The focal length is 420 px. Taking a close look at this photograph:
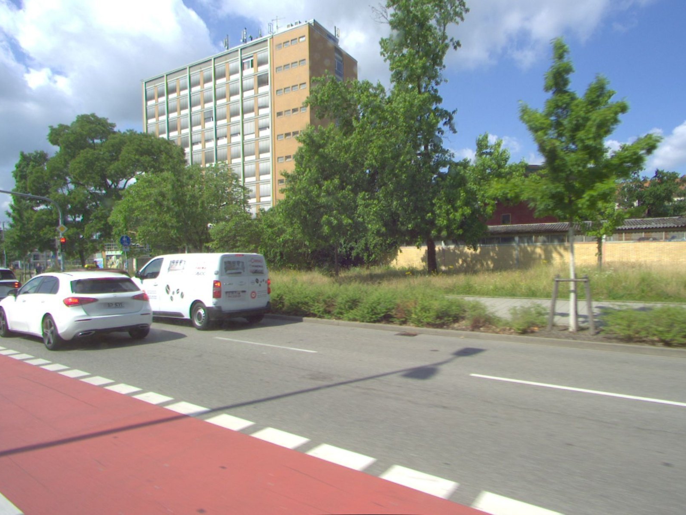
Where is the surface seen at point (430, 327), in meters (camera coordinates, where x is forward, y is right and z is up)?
(9.87, 2.10, -1.59)

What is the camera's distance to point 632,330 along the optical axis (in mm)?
7561

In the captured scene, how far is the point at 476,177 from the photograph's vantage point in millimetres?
19589

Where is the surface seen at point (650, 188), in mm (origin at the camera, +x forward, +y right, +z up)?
(76511, 58228, 12612)

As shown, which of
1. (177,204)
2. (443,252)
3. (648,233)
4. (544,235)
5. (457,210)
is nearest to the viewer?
(177,204)

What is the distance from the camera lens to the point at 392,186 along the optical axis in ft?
74.0

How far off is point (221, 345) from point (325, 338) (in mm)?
2114

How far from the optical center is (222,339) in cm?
915

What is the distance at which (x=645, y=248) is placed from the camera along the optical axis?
24429 mm

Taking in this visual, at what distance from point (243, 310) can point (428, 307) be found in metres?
4.59

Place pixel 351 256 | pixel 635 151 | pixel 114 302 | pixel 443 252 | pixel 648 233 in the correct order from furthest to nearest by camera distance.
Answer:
pixel 351 256
pixel 443 252
pixel 648 233
pixel 114 302
pixel 635 151

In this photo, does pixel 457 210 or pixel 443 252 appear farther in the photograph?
pixel 443 252

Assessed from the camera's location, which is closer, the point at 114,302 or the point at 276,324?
the point at 114,302

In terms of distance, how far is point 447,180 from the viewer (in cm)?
2175

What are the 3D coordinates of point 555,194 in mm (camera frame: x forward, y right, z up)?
(8219, 4254, 1214)

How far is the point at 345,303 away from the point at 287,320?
1.87 m

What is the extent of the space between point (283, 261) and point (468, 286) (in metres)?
24.0

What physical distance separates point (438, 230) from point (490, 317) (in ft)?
35.8

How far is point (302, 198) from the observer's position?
1861 cm

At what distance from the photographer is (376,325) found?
10485 mm

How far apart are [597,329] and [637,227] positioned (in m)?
20.9

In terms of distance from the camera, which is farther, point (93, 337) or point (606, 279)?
point (606, 279)

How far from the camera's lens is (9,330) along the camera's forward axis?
32.1ft
